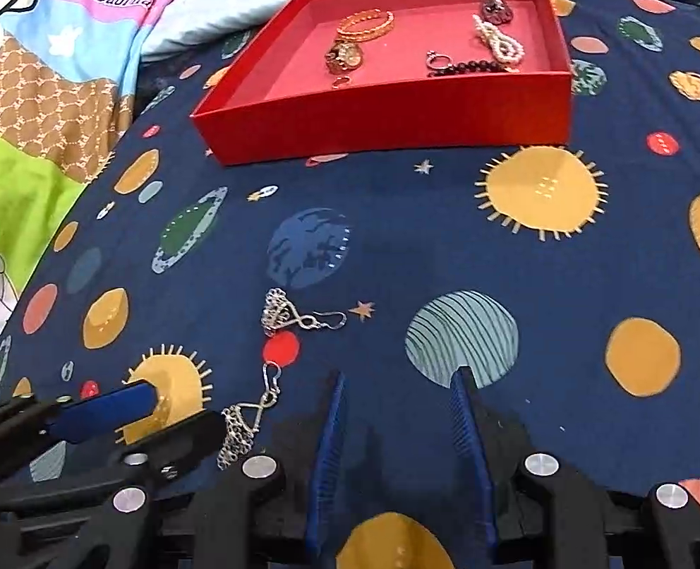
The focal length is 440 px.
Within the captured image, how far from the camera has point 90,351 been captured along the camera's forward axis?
0.258 metres

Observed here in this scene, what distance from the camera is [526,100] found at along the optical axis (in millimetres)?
204

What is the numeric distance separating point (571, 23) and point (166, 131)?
394 millimetres

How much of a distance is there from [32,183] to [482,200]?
48.7 cm

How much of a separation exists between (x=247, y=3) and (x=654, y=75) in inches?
17.80

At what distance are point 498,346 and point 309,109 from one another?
0.173 m

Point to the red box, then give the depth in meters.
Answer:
(396, 120), 0.240 meters

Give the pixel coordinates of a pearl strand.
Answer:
(502, 46)

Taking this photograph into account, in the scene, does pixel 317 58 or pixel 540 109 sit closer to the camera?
pixel 540 109

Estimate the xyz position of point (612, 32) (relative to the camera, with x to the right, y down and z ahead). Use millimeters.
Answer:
(218, -217, 277)

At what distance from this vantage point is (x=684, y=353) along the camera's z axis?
0.146 m

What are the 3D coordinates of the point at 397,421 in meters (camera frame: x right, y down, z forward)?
(0.019, 0.057, 0.176)

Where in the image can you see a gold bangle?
[366,22]

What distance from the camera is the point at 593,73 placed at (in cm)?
25.3

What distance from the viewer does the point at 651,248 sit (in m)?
0.175

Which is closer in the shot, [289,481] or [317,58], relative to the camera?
[289,481]

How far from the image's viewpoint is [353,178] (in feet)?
0.857

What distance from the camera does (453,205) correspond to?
226 millimetres

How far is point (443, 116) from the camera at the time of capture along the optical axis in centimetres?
22.9

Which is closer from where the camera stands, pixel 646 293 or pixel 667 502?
pixel 667 502
